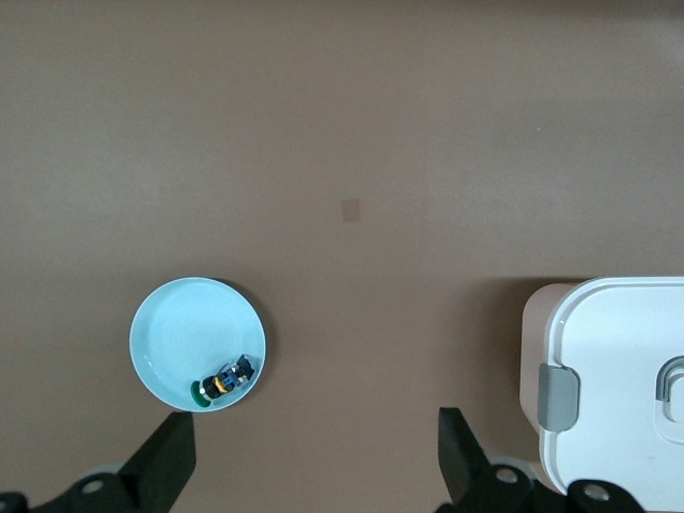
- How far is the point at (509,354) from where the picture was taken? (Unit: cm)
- 55.7 cm.
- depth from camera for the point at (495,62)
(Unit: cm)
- 52.9 cm.
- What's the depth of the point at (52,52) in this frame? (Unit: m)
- 0.551 m.
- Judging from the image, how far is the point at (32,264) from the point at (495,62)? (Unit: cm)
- 68.3 cm.
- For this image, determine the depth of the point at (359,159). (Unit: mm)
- 545 mm.
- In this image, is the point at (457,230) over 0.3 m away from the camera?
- Yep.
